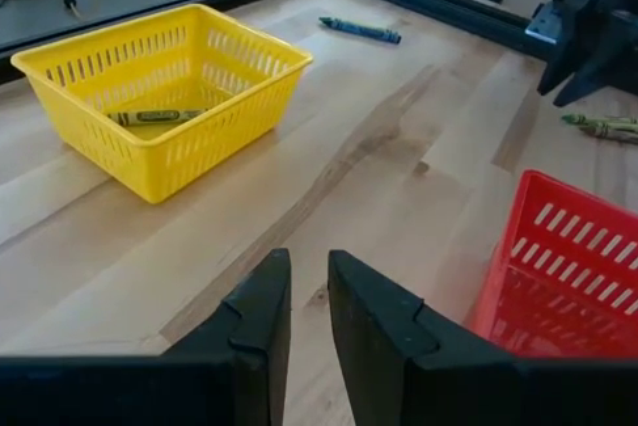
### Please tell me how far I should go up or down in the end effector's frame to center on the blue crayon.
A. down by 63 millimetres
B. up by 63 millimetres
B.

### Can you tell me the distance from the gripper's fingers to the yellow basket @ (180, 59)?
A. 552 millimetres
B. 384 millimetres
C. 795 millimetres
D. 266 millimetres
D.

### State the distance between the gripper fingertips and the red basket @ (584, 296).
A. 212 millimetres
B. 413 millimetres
A.

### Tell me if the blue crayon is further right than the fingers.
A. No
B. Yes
B.

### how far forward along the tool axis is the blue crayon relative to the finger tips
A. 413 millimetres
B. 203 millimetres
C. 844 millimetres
A.

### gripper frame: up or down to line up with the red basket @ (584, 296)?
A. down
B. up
A.

